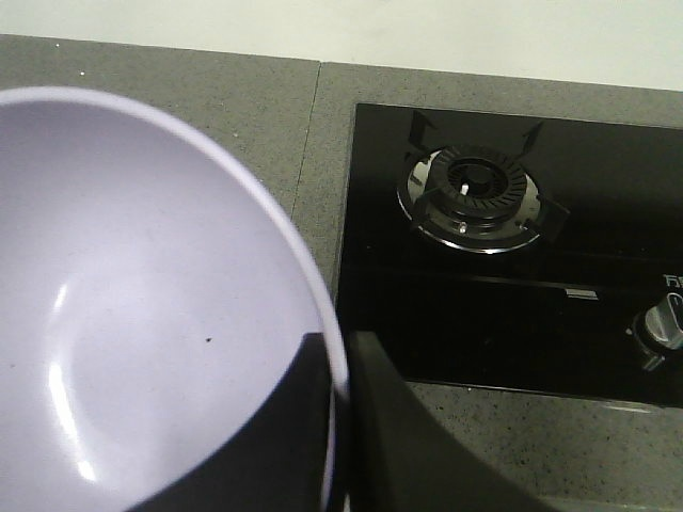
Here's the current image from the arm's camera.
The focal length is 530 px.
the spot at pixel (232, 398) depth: 0.157 meters
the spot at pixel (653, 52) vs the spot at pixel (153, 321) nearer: the spot at pixel (153, 321)
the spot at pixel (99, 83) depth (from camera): 0.726 meters
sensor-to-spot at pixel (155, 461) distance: 0.159 meters
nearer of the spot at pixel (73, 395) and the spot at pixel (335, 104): the spot at pixel (73, 395)
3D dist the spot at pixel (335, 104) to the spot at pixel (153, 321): 0.599 meters
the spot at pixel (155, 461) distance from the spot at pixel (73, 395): 0.033 meters
